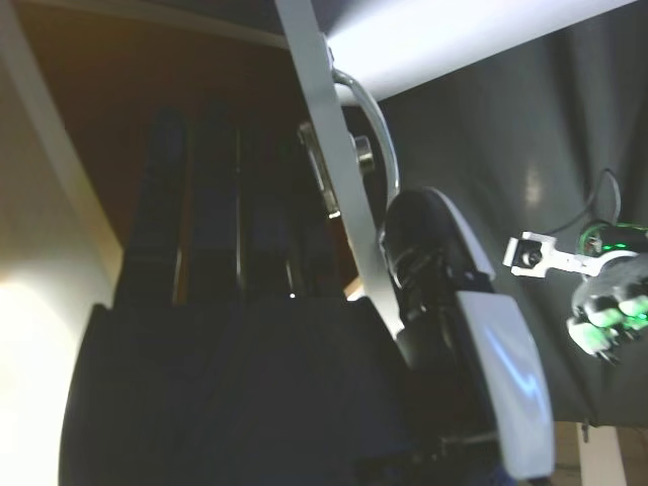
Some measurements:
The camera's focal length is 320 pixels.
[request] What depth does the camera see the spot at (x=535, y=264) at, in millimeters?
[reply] 390 mm.
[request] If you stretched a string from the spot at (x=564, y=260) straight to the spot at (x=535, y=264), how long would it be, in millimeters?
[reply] 40 mm.
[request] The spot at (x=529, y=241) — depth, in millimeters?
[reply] 391 mm.
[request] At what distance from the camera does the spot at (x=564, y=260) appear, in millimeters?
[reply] 391 mm.
